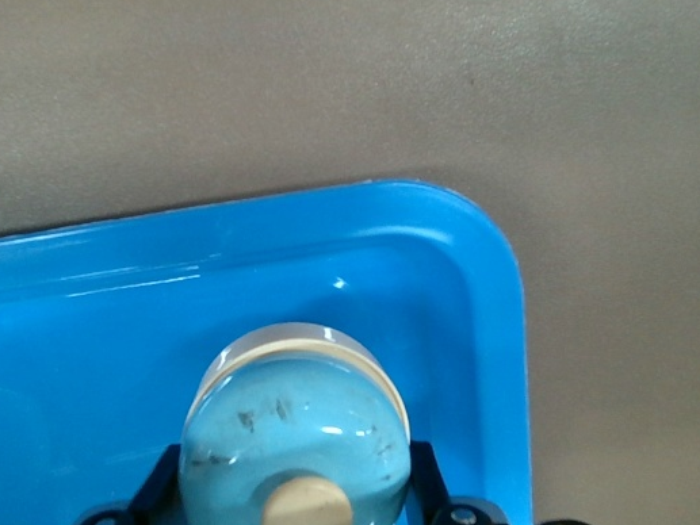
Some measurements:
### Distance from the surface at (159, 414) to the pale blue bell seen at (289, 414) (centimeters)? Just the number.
8.3

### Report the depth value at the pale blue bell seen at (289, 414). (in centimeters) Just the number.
11.7

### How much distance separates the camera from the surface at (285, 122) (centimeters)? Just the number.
16.0

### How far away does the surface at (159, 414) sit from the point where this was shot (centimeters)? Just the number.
17.8

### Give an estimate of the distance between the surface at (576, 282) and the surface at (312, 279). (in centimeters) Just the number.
9.0

